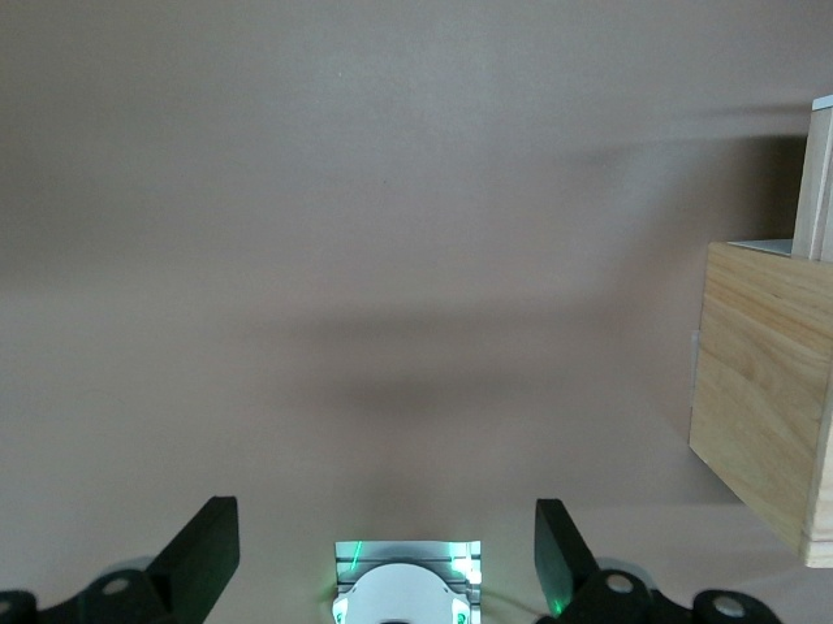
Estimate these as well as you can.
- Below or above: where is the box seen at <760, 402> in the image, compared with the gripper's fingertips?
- The box seen at <760, 402> appears above the gripper's fingertips in the image.
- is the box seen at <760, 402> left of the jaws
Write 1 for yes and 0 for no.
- 0
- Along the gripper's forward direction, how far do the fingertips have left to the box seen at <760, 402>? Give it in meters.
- Around 0.271 meters forward.
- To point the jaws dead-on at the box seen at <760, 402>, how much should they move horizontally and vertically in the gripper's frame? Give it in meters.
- It's 0.307 meters right and 0.036 meters down.
